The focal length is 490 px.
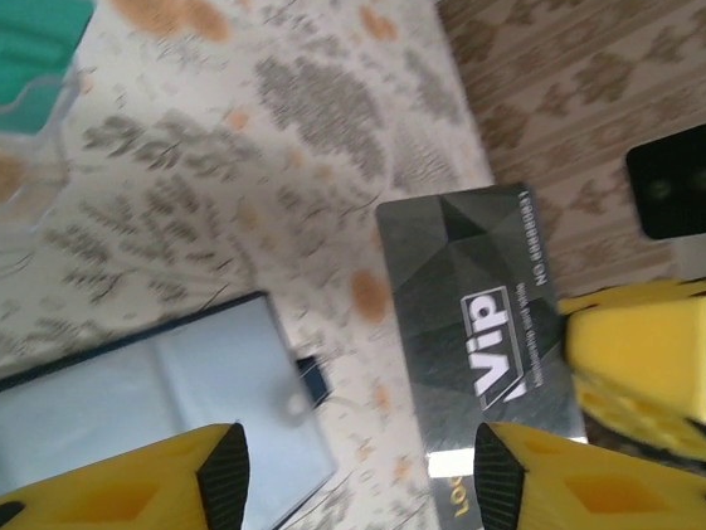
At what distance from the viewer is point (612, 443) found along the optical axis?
0.183 m

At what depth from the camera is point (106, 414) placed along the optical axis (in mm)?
172

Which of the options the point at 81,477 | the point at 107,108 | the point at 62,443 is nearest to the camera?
the point at 81,477

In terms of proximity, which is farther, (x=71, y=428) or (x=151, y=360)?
(x=151, y=360)

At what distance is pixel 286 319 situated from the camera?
270 mm

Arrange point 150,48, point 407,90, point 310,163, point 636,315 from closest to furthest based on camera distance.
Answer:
point 636,315 → point 150,48 → point 310,163 → point 407,90

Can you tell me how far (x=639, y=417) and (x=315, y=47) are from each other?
1.137 feet

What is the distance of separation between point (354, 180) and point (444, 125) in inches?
9.49

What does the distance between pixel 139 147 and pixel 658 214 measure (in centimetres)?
23.1

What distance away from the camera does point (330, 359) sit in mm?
288

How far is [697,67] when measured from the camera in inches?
21.99

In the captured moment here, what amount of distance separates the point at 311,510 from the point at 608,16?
2.200 feet

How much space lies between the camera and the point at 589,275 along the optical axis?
631 millimetres

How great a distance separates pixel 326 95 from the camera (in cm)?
37.9

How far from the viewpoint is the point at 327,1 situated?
1.410ft

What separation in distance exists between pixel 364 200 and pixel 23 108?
246 mm

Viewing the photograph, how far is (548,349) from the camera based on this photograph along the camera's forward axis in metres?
0.138

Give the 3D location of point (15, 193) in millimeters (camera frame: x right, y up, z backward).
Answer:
(-125, 27, -181)

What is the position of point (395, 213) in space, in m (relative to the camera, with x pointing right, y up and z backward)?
(0.011, 0.013, -0.121)

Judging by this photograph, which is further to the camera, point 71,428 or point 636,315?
point 71,428

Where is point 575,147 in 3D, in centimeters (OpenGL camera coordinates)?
(29.3, 15.4, -64.1)

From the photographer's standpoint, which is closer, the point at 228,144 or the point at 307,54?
the point at 228,144

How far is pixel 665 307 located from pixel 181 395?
0.173 m
